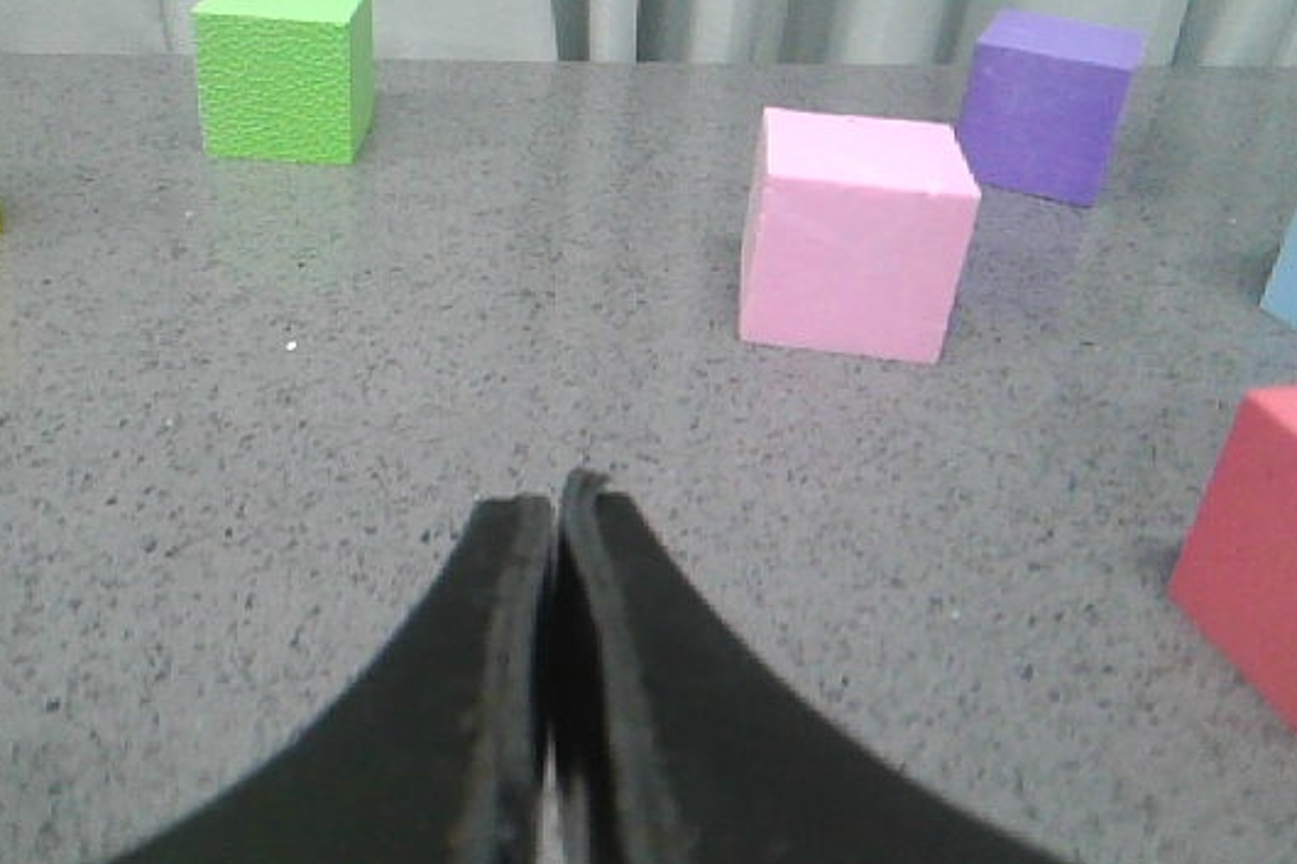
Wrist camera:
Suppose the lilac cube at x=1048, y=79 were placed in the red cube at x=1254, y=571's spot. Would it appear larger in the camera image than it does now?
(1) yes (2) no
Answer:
1
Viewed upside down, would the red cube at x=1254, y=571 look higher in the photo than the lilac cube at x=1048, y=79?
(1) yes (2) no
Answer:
1
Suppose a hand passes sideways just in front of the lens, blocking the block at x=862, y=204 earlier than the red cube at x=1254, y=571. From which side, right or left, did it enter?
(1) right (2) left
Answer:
2
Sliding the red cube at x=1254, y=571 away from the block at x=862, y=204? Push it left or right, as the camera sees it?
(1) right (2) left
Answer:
1
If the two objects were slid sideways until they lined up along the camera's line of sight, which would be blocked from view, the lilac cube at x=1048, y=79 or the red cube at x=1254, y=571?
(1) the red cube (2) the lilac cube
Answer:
2
